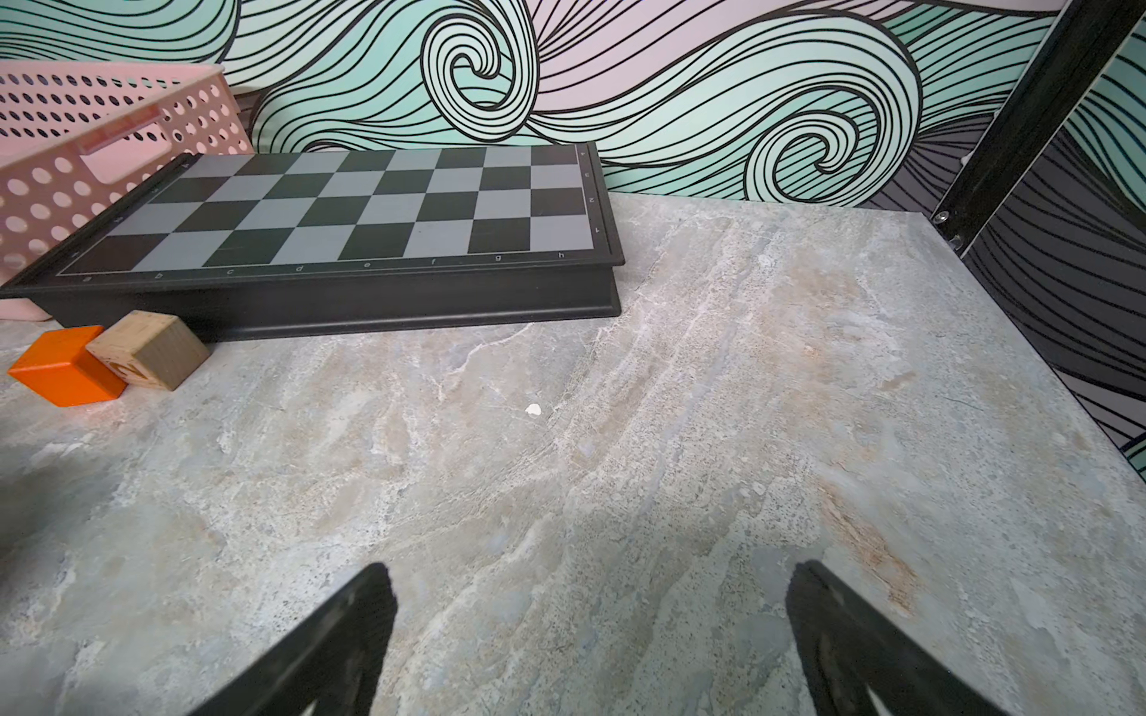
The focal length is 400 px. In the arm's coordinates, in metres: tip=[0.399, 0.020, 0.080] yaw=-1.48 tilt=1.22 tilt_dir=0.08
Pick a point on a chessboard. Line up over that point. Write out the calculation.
Chessboard: pixel (373, 210)
Spot straight below the gripper: (584, 650)
Gap right in the image ≈ -0.150 m
Gap up in the image ≈ 0.235 m
Image right, in the arm's axes = (cos(yaw), sin(yaw)) = (cos(-1.48), sin(-1.48)) = (0.091, -0.996)
Image up, in the arm's axes = (-sin(yaw), cos(yaw)) = (0.996, 0.091)
Move = gap right * image right + gap up * image up = -0.150 * (0.091, -0.996) + 0.235 * (0.996, 0.091) = (0.220, 0.171) m
New position = tip + move = (0.399, 0.020) + (0.220, 0.171) = (0.619, 0.191) m
Distance to move = sqrt(0.220^2 + 0.171^2) = 0.279 m
Lined up to begin with (within 0.02 m)? 0.279 >= 0.02, so no
